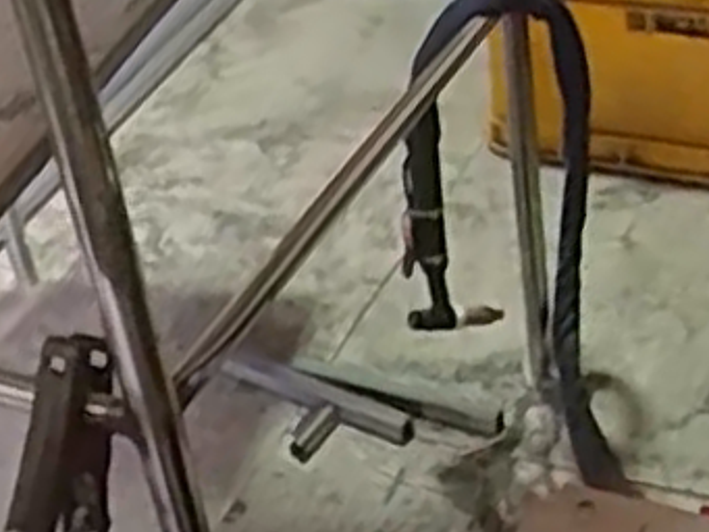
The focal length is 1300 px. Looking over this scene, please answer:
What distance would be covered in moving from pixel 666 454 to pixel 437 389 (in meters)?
0.24

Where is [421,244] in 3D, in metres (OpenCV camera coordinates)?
(0.058, -0.019, 1.125)

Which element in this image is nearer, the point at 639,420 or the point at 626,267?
the point at 639,420

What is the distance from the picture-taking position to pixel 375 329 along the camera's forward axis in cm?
145.1

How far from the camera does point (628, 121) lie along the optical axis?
1657 mm

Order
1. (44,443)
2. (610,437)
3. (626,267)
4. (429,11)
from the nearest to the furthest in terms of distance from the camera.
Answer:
(44,443) → (610,437) → (626,267) → (429,11)

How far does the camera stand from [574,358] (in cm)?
132.0

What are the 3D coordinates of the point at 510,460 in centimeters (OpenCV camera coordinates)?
(15.0, 18.7, 124.3)

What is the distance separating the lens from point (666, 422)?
4.180 ft

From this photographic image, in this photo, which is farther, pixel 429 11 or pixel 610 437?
pixel 429 11

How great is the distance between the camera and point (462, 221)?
1722 mm

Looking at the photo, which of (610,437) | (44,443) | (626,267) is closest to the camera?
(44,443)

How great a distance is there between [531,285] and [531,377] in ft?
0.32

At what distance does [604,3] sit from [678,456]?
608mm

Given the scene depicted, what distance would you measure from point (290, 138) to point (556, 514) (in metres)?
1.24

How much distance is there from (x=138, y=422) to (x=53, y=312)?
3.141ft

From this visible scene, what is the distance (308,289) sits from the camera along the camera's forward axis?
1571 mm

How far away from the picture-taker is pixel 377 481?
4.066ft

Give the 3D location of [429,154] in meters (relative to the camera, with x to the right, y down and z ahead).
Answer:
(0.064, -0.095, 1.116)

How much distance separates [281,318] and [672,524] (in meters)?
0.91

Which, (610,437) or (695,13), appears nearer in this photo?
(610,437)

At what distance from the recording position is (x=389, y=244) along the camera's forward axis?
158.1cm

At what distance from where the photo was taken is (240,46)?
2170 mm
